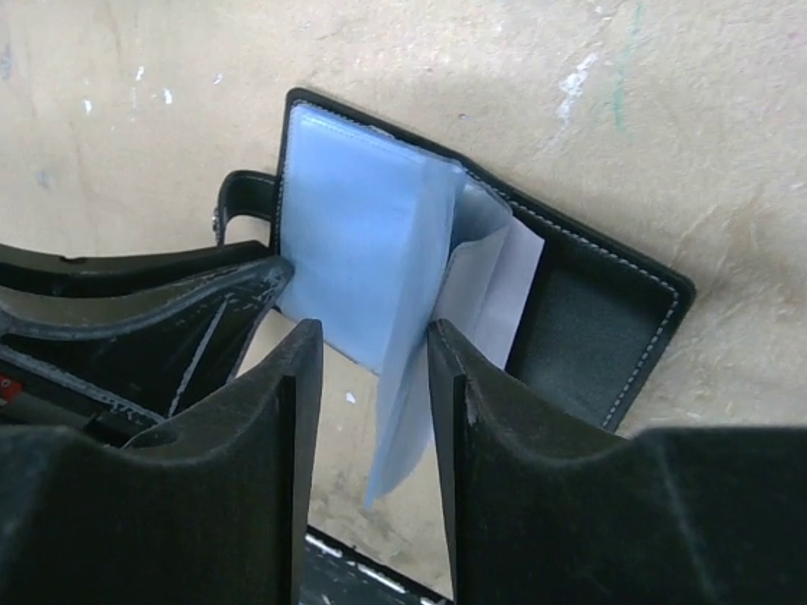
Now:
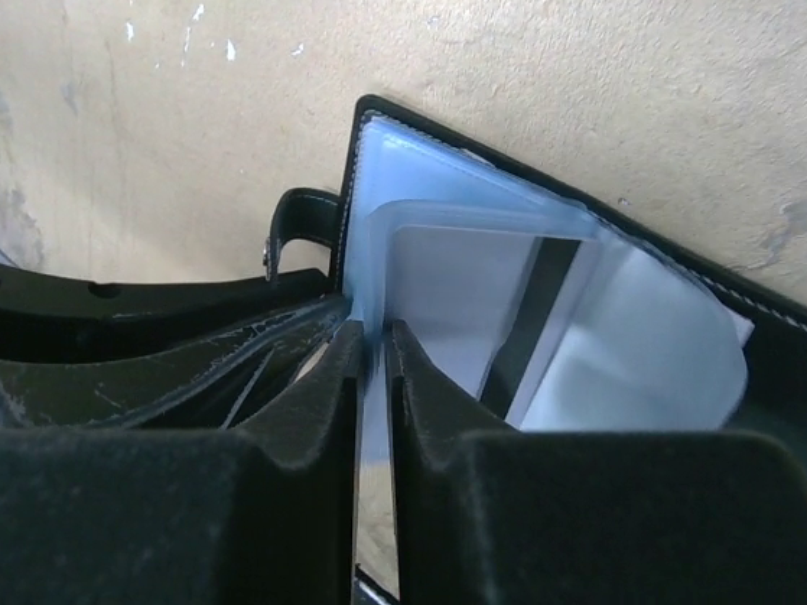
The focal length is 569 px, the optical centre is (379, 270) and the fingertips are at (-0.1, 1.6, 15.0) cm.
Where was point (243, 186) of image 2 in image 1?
[194, 208]
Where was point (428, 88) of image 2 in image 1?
[314, 77]
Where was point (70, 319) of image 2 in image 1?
[44, 273]
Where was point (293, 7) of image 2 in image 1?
[209, 47]
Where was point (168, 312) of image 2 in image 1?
[127, 271]
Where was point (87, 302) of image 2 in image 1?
[58, 265]
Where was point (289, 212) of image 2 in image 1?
[233, 190]
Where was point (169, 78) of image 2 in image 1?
[124, 135]
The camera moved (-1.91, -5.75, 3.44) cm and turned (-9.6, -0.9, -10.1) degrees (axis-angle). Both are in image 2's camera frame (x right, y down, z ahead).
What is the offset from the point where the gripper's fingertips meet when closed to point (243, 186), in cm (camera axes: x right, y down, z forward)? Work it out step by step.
In image 1: (194, 208)
Lens distortion: small
Without the rotation = (194, 208) rotated by (9.6, 0.9, 10.1) degrees = (220, 78)
Shift in y = 78 - 186 = -108 px
Pixels from centre = 78 - 270 = -192 px
Depth = (focal length * move down - pixels from centre * move ahead) / shift = (569 * (-5.75) - (-192) * 3.44) / (-108) = (-3271.75 - (-660.48)) / (-108) = -2611.27 / (-108) = 24.2 cm
Right of the camera = (x - centre x) * depth / focal length = (243 - 379) * 24.2 / 569 = -5.8 cm
Down from the camera = (y - centre y) * depth / focal length = (186 - 270) * 24.2 / 569 = -3.6 cm
From the fingertips = (right, down, depth) - fingertips = (-5.8, -3.6, 24.2) - (-0.1, 1.6, 15.0) = (-5.7, -5.2, 9.2) cm
Between the fingers? no
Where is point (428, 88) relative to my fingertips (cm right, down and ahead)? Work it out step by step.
In image 1: (314, 77)
Lens distortion: small
Without the rotation = (314, 77) rotated by (9.6, 0.9, 10.1) degrees = (365, -45)
Shift in y = -45 - 88 = -133 px
Pixels from centre = -45 - 270 = -315 px
Depth = (focal length * move down - pixels from centre * move ahead) / shift = (569 * (-5.75) - (-315) * 3.44) / (-133) = (-3271.75 - (-1083.6)) / (-133) = -2188.15 / (-133) = 16.5 cm
Right of the camera = (x - centre x) * depth / focal length = (428 - 379) * 16.5 / 569 = 1.4 cm
Down from the camera = (y - centre y) * depth / focal length = (88 - 270) * 16.5 / 569 = -5.3 cm
From the fingertips = (right, down, depth) - fingertips = (1.4, -5.3, 16.5) - (-0.1, 1.6, 15.0) = (1.5, -6.9, 1.5) cm
Between the fingers? no
